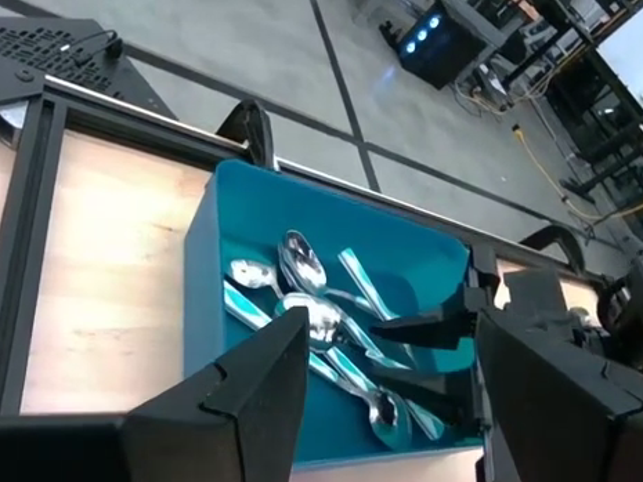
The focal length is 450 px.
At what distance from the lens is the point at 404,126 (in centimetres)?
284.6

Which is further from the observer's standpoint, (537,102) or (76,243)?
(537,102)

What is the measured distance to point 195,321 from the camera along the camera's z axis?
10.61 inches

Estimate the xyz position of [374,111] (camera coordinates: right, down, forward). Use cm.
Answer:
(32.2, -78.4, 270.2)

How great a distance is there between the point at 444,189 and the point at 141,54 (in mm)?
1758

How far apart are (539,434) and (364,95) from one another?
283.3cm

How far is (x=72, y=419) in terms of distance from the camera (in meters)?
0.04

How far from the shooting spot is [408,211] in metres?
0.51

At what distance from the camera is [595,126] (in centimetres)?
464.0

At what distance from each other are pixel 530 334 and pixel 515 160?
426.6cm

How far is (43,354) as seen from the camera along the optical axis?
9.35 inches

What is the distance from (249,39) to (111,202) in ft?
7.28

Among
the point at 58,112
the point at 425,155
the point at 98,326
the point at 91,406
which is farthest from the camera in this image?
the point at 425,155

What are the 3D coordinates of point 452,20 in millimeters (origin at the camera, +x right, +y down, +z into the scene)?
(946, -1589, 3166)

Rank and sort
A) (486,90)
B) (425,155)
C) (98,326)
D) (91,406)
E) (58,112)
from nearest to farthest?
(91,406)
(98,326)
(58,112)
(425,155)
(486,90)

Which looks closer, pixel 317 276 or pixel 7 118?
pixel 7 118

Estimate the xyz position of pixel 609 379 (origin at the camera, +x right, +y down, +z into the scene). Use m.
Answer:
(0.044, 0.021, 0.065)

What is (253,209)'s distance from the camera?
0.33m

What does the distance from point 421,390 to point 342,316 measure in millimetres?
86

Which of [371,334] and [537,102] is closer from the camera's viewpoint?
[371,334]

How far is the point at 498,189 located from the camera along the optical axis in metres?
3.26

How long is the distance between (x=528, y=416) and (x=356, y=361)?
276 millimetres

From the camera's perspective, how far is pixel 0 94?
0.28m
